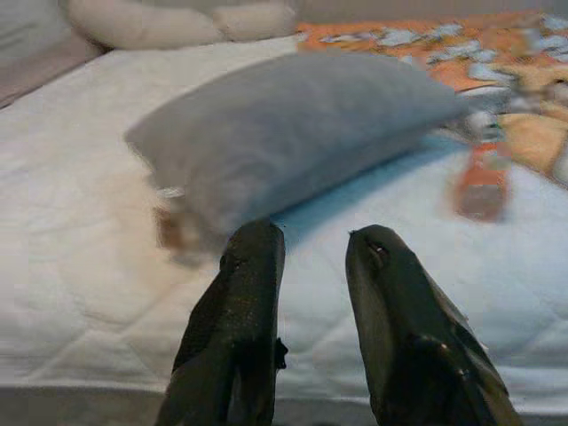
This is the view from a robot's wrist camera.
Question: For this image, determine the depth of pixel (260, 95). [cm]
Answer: About 38.2 centimeters.

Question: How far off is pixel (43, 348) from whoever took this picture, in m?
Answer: About 0.398 meters.

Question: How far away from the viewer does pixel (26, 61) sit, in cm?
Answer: About 102.9 centimeters.

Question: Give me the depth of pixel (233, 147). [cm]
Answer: About 34.9 centimeters.

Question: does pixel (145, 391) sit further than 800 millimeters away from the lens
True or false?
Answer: False.

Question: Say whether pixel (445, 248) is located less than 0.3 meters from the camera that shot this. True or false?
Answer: False.

